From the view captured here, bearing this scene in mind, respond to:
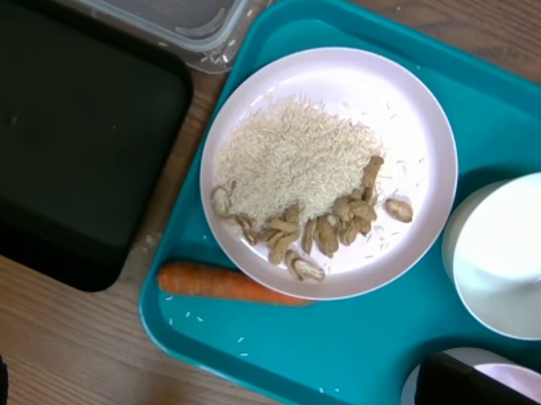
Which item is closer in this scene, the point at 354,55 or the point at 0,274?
the point at 354,55

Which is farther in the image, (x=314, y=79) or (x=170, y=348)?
(x=170, y=348)

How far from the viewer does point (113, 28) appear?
0.314 meters

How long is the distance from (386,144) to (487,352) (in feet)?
0.629

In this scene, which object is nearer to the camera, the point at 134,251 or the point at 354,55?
the point at 354,55

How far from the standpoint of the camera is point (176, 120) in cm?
33.1

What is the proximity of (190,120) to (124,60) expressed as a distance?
0.068 meters

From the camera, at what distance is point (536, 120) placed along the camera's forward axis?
349 millimetres

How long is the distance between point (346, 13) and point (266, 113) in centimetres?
8.7

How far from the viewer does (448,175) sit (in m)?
0.335

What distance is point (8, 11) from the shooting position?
30.9cm

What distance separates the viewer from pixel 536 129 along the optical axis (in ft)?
1.149

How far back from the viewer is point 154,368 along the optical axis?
367 millimetres

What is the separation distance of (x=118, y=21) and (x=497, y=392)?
1.066 ft

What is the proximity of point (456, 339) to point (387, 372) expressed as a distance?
0.205 ft

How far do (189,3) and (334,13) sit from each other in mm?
105

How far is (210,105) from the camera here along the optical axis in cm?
33.3

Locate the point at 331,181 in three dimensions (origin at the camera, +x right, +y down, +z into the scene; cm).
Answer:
(4.5, -1.6, 33.5)

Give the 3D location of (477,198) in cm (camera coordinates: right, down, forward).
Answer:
(14.8, -0.2, 33.3)

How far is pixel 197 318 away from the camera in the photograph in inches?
14.12

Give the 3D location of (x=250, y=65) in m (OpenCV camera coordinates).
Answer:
(-0.016, -0.101, 0.322)
